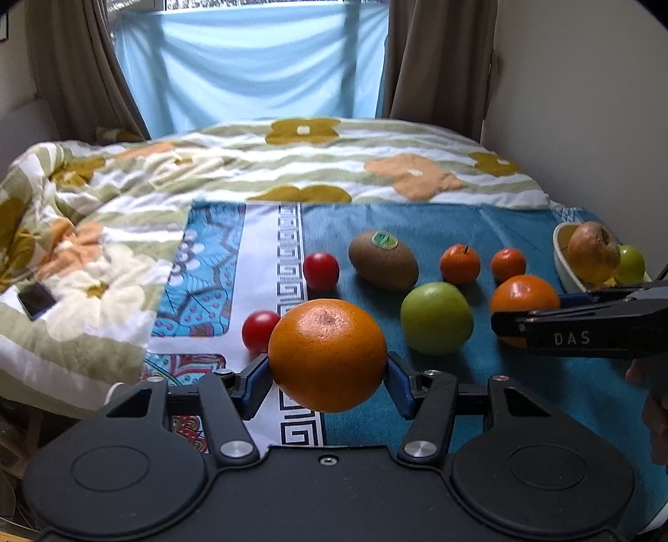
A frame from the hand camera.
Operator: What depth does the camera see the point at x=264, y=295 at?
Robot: 25.7 centimetres
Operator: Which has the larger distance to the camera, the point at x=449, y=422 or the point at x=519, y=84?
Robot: the point at x=519, y=84
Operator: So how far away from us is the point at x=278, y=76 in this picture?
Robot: 123.2 centimetres
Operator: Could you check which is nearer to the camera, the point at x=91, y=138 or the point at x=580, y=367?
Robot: the point at x=580, y=367
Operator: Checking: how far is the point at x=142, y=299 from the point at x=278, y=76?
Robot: 127.9 centimetres
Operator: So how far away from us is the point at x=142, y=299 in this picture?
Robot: 49.0 centimetres
